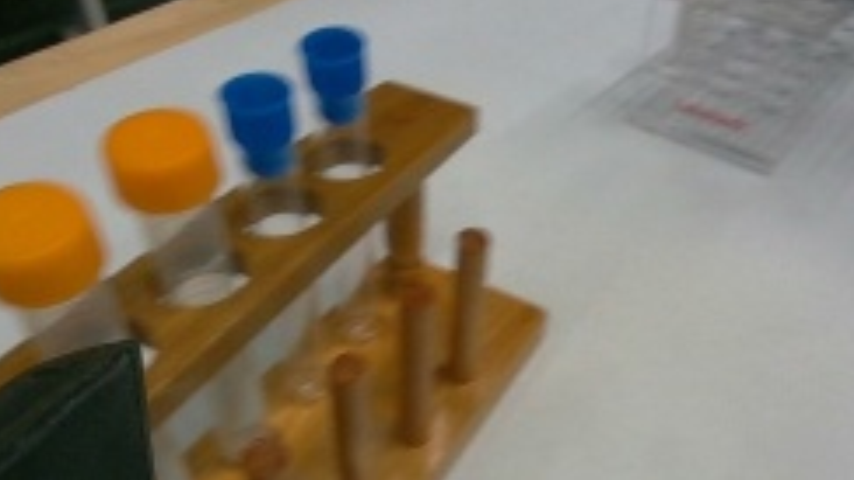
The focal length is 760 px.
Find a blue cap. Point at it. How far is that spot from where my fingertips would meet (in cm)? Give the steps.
Where the fingertips would meet: at (518, 388), depth ≈ 11.2 cm
Blue cap: at (253, 92), depth ≈ 16.5 cm
Forward = object depth - fingertip depth = 16.5 - 11.2 = 5.3 cm
Right of the fingertips ≈ -5.3 cm
Down from the fingertips ≈ -6.1 cm
Total distance = √(forward² + right² + down²) = √(5.3² + (-5.3)² + (-6.1)²) = 9.7 cm
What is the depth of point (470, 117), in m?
0.233
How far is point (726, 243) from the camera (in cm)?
33.2
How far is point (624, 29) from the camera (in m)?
0.485
